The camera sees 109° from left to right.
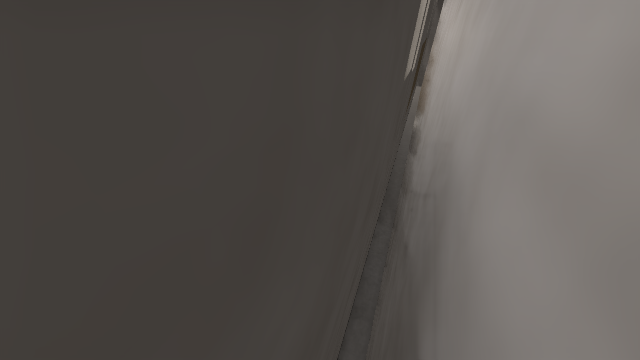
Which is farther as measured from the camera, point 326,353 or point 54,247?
point 326,353

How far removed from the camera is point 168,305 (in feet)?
0.330

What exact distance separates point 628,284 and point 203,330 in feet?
0.731

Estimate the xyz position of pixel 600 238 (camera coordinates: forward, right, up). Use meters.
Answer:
(0.139, 0.168, -0.035)

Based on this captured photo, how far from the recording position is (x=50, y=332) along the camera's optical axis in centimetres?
6.4

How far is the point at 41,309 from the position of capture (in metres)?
0.061

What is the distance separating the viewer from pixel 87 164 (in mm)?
63

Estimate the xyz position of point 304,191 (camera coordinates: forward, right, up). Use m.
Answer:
(0.224, -0.015, -0.011)

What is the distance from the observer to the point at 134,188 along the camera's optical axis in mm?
76

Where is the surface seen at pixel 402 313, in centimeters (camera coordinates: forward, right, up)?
(72.6, 25.8, -41.7)

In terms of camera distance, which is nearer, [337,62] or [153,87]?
[153,87]

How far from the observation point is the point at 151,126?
0.076 m

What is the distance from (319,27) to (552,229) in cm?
23.5

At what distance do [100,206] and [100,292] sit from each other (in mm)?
29

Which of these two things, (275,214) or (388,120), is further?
(388,120)

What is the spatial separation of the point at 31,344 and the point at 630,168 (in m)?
0.266

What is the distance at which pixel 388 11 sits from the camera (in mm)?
398

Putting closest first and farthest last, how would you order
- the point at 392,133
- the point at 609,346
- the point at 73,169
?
the point at 73,169 < the point at 609,346 < the point at 392,133

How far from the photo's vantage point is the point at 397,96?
106.7 cm

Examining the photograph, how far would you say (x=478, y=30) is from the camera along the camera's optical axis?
0.670 metres

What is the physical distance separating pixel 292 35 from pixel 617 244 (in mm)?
219

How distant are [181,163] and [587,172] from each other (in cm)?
24.9

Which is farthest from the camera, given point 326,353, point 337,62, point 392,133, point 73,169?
point 392,133
